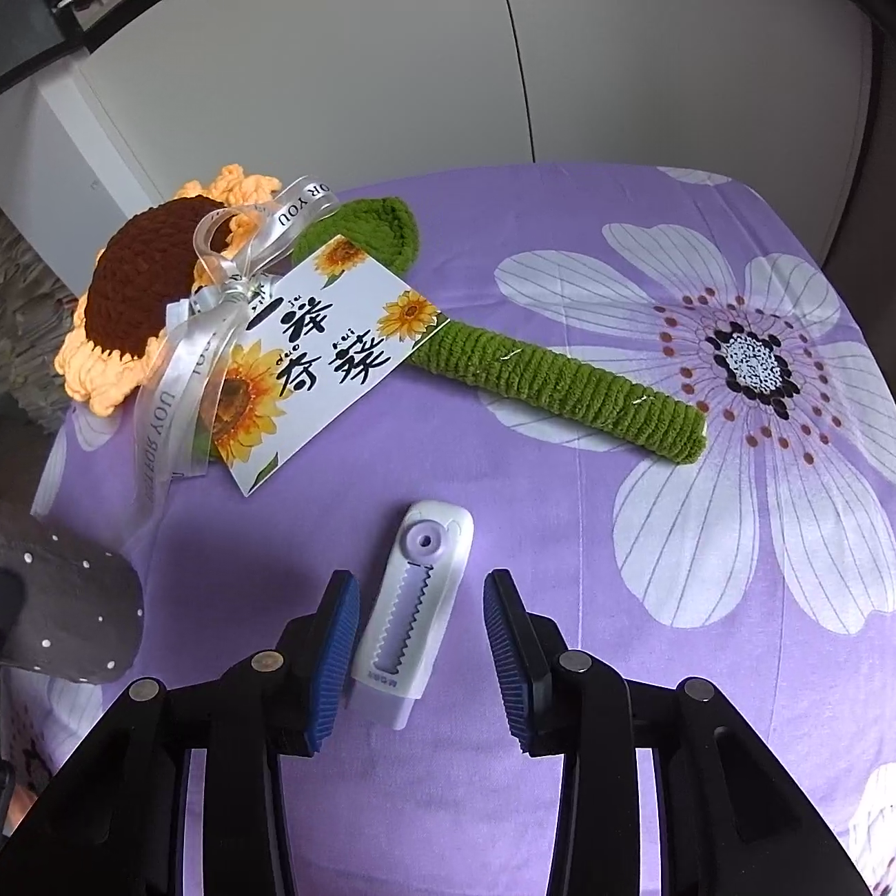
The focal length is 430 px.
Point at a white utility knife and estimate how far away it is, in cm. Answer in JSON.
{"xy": [417, 607], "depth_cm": 13.3}
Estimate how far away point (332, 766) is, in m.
0.125
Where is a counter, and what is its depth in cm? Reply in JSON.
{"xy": [565, 483], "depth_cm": 15.4}
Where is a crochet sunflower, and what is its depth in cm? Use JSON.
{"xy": [151, 304], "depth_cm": 20.2}
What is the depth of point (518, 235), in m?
0.225
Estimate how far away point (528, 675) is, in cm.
7.5
